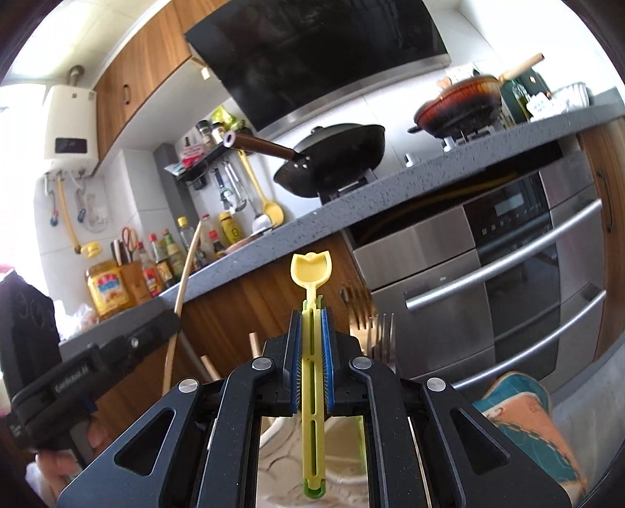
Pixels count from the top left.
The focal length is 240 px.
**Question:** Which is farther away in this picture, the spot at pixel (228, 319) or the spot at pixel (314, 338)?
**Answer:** The spot at pixel (228, 319)

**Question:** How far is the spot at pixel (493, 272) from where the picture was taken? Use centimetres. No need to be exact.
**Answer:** 29 cm

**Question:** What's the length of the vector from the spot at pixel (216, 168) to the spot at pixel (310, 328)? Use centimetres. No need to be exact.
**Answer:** 104 cm

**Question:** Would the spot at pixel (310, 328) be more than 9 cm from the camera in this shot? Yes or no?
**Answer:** Yes

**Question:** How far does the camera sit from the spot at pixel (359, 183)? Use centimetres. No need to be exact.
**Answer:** 62 cm

